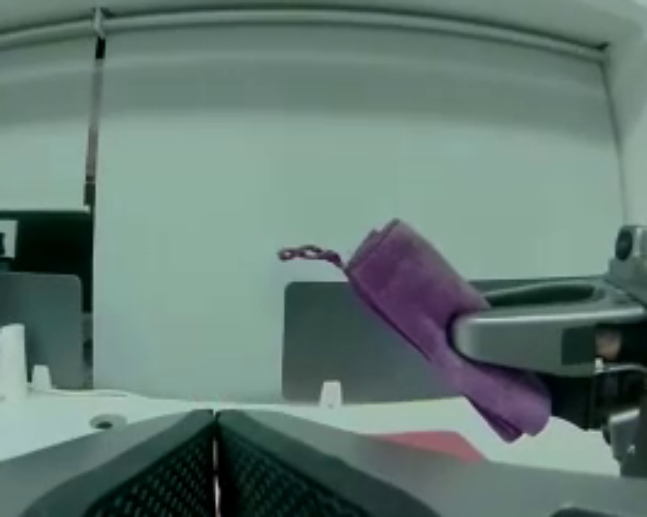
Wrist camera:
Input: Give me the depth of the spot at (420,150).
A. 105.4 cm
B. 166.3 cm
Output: A. 105.4 cm
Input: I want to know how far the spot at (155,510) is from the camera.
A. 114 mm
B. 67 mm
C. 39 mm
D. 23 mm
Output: B. 67 mm
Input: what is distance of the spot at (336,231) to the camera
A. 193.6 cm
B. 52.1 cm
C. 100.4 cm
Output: C. 100.4 cm
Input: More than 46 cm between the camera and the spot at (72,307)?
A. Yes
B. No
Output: A. Yes
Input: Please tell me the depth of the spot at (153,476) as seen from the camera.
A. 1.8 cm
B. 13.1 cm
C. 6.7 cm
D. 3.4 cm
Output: C. 6.7 cm
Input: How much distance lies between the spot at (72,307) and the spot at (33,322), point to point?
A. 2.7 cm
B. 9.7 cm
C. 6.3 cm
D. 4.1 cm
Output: B. 9.7 cm
